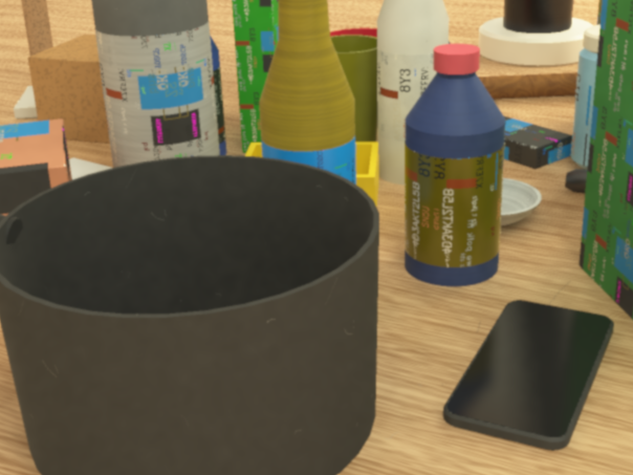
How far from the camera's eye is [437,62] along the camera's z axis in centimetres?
62.8

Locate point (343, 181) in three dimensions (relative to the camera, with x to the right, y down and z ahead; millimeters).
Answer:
(15, -31, 543)

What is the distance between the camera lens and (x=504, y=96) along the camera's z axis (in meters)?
1.050

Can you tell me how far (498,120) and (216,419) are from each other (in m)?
0.305

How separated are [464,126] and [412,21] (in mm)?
191

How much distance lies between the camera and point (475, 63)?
0.625 m

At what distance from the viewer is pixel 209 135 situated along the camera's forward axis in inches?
30.28

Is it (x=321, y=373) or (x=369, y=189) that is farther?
(x=369, y=189)

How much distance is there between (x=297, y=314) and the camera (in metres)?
0.429

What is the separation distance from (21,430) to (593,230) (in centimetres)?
39.0

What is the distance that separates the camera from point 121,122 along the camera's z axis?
2.454 ft

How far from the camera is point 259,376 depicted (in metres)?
0.431

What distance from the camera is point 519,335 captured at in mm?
591

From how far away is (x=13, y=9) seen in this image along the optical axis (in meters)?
1.617

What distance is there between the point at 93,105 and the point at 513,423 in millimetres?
598

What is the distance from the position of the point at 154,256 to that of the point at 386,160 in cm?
29.9

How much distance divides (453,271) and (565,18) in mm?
631

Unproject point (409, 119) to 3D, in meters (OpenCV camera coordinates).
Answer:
(0.062, -0.079, 0.646)

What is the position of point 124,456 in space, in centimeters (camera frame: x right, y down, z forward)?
(-8.9, 10.1, 44.4)
